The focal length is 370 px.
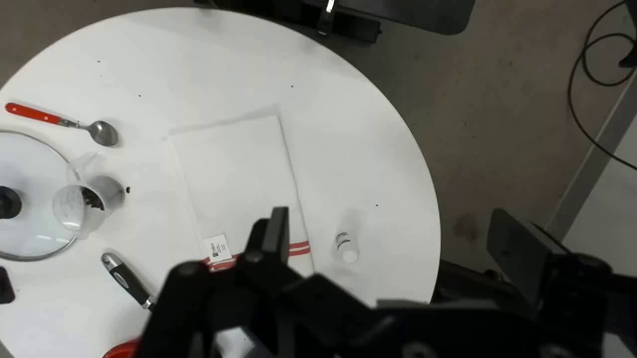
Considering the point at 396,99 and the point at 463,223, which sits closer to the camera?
the point at 396,99

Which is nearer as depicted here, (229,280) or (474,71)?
(229,280)

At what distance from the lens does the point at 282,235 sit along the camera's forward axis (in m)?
0.134

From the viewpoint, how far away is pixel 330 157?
25.40 inches

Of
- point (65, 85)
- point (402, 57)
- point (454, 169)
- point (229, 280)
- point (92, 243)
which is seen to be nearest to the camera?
point (229, 280)

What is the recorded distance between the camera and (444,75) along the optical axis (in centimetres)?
135.8

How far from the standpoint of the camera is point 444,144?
56.45 inches

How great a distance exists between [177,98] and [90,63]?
14.6 cm

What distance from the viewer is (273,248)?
0.123 m

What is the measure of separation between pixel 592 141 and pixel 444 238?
68.4 cm

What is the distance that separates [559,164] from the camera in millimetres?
1468

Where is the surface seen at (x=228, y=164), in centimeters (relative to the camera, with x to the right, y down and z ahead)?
(-16.3, -2.9, 65.3)

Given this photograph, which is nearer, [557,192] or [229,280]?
[229,280]

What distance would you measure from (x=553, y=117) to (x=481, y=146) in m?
0.288

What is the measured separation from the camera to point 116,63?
1.978 ft

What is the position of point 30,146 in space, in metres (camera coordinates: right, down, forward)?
(-0.500, -0.058, 0.633)

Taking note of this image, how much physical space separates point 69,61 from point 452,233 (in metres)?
1.425

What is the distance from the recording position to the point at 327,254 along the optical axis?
707 millimetres

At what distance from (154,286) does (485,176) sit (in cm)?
127.4

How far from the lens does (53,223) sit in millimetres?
675

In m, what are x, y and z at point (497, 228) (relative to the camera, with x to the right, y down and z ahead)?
(0.075, 0.020, 0.155)

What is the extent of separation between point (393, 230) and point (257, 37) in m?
0.415

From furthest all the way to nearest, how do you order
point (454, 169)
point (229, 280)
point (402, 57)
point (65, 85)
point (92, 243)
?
point (454, 169), point (402, 57), point (92, 243), point (65, 85), point (229, 280)
